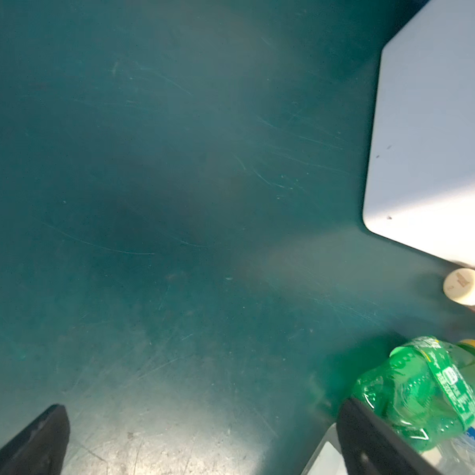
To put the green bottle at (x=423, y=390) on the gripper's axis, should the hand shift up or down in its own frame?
Down

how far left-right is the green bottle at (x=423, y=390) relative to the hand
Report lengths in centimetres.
18cm right

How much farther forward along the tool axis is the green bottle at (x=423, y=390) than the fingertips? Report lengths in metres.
Around 0.08m

